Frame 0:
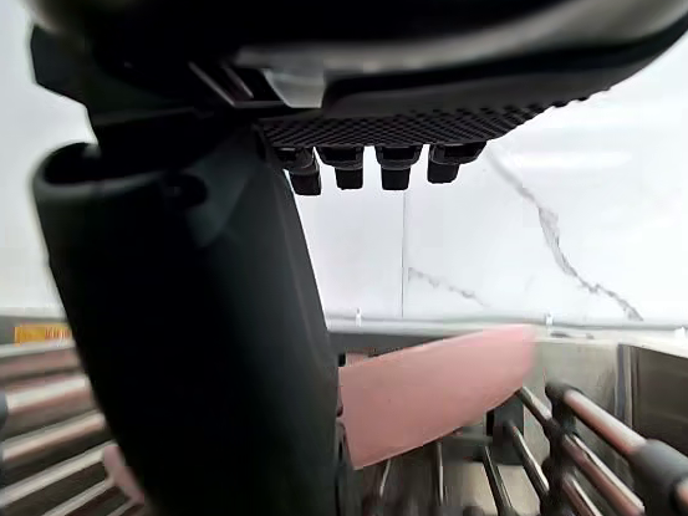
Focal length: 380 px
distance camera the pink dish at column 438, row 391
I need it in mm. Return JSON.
{"answer_mm": 167}
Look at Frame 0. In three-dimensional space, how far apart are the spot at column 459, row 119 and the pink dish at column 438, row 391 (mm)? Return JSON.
{"answer_mm": 132}
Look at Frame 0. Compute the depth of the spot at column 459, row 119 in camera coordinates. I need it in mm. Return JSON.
{"answer_mm": 68}
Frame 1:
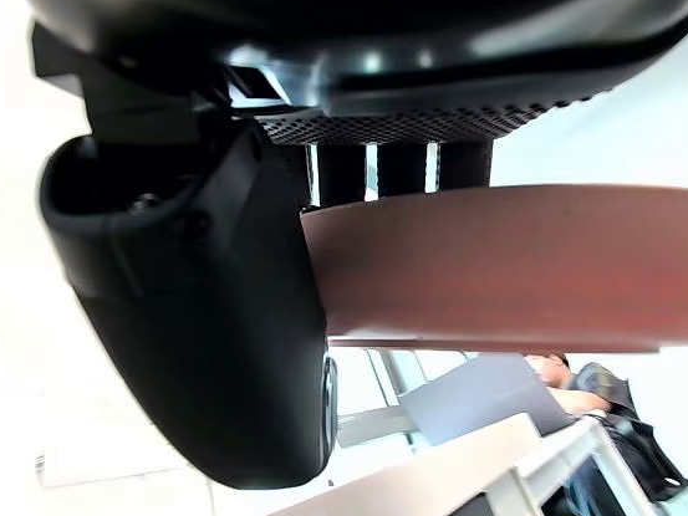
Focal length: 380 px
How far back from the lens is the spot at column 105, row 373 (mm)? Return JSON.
{"answer_mm": 690}
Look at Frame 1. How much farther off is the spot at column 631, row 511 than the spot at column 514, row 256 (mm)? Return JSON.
{"answer_mm": 762}
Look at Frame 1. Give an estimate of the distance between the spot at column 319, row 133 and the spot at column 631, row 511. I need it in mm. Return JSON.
{"answer_mm": 1185}
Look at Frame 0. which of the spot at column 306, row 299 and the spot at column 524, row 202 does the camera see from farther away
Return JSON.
{"answer": "spot at column 524, row 202"}
